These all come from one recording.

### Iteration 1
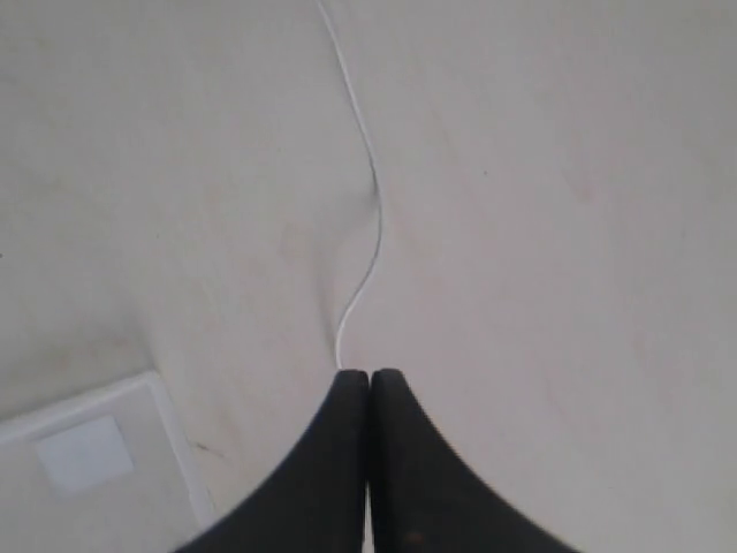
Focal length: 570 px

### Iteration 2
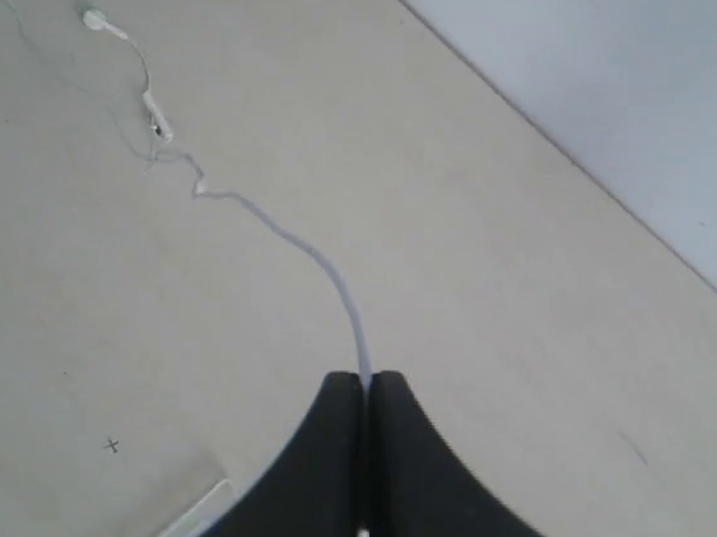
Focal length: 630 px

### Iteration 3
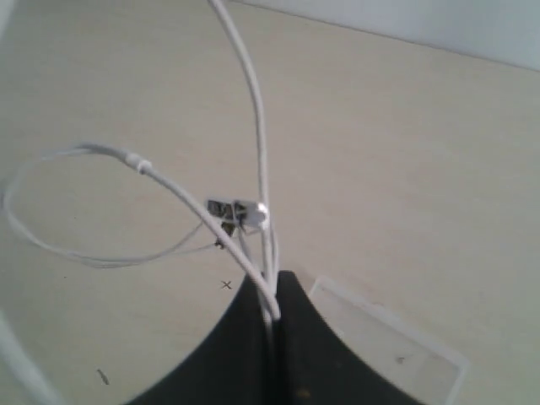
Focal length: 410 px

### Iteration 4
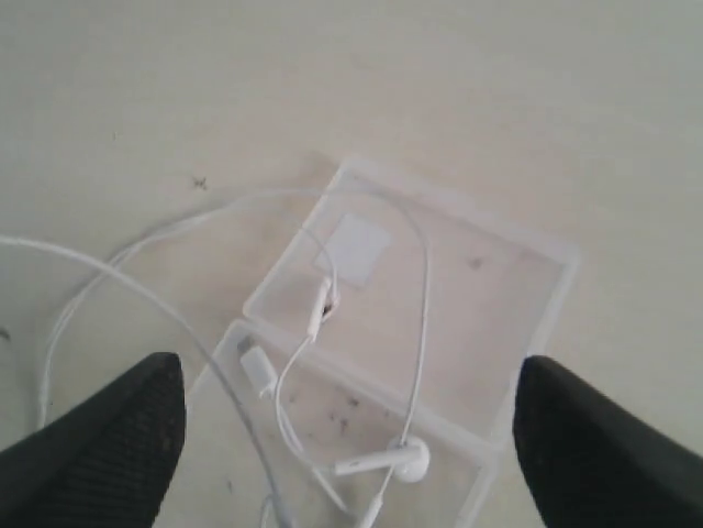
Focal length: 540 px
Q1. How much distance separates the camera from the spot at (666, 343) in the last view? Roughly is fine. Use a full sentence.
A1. Relative to the camera, the spot at (666, 343) in the last view sits at a depth of 222 mm.

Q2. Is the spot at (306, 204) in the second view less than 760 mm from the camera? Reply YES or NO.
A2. YES.

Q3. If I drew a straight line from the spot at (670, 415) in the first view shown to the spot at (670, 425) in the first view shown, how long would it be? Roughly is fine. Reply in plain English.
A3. Straight-line distance, the spot at (670, 415) in the first view shown to the spot at (670, 425) in the first view shown: 5 mm.

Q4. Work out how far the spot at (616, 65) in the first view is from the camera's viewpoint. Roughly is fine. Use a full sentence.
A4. The scene depth at the spot at (616, 65) in the first view is 239 mm.

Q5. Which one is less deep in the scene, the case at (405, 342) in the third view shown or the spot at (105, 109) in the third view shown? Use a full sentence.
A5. Of the two, the case at (405, 342) in the third view shown and the spot at (105, 109) in the third view shown, the one nearest the camera is the case at (405, 342) in the third view shown.

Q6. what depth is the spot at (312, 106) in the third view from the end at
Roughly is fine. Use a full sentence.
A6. The spot at (312, 106) in the third view from the end is at a depth of 477 mm.

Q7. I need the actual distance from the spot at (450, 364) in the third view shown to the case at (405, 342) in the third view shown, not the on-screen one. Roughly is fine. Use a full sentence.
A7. Going straight from the spot at (450, 364) in the third view shown to the case at (405, 342) in the third view shown covers 31 mm.

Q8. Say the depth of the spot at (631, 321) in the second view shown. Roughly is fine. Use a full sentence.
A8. The depth of the spot at (631, 321) in the second view shown is 464 mm.

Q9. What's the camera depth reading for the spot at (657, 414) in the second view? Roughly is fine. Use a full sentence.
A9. The depth of the spot at (657, 414) in the second view is 448 mm.

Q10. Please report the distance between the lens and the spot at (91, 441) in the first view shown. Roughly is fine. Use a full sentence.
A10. Judging by eye, the spot at (91, 441) in the first view shown is 226 mm from the camera.

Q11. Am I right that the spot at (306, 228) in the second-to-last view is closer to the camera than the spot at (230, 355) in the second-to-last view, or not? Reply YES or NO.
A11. NO.

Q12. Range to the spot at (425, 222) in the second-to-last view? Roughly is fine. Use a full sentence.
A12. The spot at (425, 222) in the second-to-last view sits 356 mm from the camera.

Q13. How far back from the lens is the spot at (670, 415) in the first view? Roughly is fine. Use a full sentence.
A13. The spot at (670, 415) in the first view has a depth from the camera of 254 mm.

